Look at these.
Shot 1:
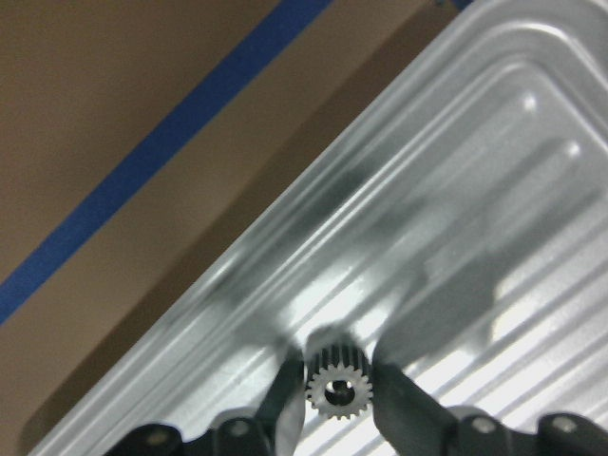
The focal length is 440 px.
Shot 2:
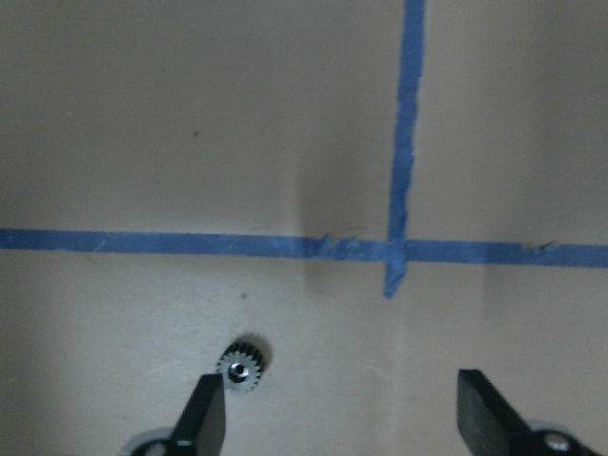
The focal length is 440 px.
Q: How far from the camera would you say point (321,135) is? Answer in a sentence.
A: Relative to the camera, point (321,135) sits at a depth of 7.8 in.
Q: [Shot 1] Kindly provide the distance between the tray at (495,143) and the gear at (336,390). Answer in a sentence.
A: The distance separating the tray at (495,143) and the gear at (336,390) is roughly 3.6 in.
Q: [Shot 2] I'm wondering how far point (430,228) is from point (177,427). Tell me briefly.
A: The distance of point (177,427) from point (430,228) is about 5.3 in.
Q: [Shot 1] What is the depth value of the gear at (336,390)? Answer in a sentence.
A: The distance from the camera to the gear at (336,390) is 5.7 in.
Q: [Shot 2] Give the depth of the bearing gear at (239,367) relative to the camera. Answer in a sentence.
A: The distance from the camera to the bearing gear at (239,367) is 8.4 in.
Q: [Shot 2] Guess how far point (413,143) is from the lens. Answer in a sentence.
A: The distance between the camera and point (413,143) comes out to 7.7 in.
